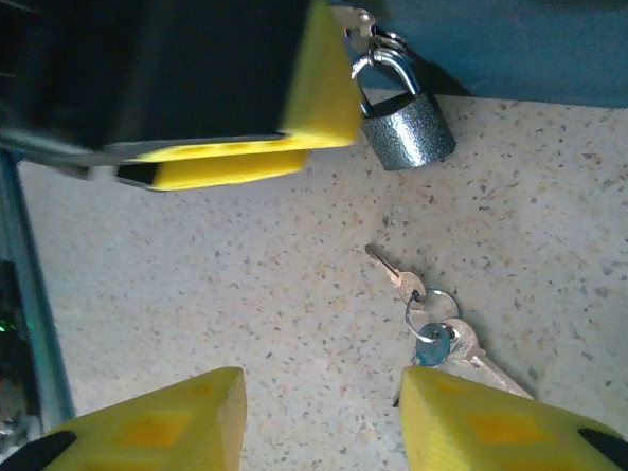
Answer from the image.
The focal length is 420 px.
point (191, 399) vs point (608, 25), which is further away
Point (608, 25).
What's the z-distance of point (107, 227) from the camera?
34.8 cm.
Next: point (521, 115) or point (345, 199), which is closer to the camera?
Point (521, 115).
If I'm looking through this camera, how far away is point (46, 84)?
8.2 cm.
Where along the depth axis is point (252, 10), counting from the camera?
9.1 cm.
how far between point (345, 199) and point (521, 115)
8.3 cm.
